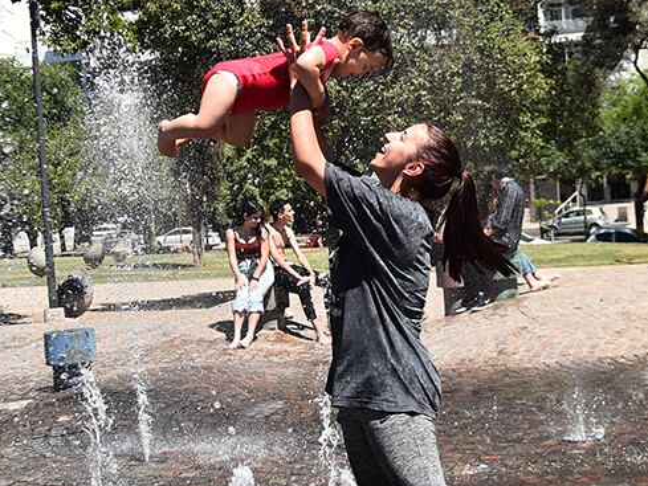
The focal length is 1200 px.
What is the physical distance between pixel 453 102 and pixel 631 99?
31404 mm

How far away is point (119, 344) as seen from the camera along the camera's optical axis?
53.4ft

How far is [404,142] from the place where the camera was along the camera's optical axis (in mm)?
4172

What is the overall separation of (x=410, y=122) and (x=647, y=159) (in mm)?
30502

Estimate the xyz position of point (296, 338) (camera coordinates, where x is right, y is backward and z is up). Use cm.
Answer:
(-35, -1490, -118)

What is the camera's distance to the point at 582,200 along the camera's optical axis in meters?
66.0

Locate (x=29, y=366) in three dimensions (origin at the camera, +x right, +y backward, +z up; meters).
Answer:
(-3.71, -14.85, -1.55)

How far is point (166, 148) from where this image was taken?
15.1 feet

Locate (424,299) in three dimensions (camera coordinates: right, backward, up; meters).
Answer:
(0.33, -4.09, -0.19)

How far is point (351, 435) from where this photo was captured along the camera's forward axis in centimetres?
400

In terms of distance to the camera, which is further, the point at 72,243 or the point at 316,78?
the point at 72,243

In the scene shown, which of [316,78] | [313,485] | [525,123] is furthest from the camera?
[525,123]

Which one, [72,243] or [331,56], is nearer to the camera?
[331,56]

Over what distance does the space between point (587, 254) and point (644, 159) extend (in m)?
14.5

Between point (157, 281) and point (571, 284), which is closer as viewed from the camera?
point (571, 284)

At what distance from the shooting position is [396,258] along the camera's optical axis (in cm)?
397

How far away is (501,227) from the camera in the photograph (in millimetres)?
12882

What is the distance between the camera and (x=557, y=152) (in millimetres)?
53814

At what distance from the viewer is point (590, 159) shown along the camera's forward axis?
5516cm

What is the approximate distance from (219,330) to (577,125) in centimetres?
2074

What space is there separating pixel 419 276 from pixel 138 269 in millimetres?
38491

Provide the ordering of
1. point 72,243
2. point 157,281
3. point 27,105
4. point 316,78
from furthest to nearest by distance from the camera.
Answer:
1. point 72,243
2. point 27,105
3. point 157,281
4. point 316,78

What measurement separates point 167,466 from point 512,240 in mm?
6296
